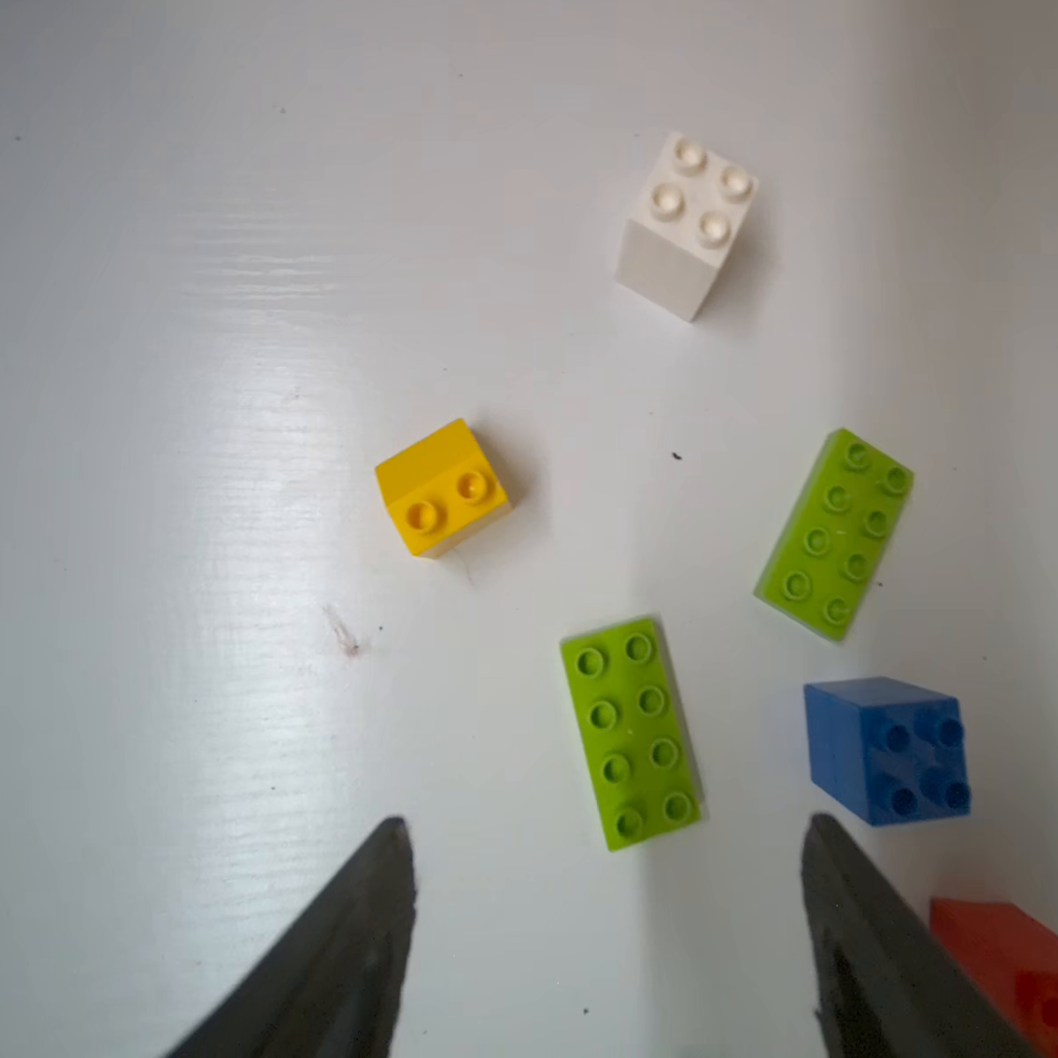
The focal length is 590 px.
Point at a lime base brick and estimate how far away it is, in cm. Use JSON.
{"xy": [616, 659], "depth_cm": 19.5}
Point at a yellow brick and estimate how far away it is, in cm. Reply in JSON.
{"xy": [445, 497], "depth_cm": 18.0}
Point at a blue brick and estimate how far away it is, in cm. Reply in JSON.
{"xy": [886, 733], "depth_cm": 16.5}
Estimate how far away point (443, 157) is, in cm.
21.0
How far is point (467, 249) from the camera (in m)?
0.208
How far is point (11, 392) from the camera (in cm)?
18.7
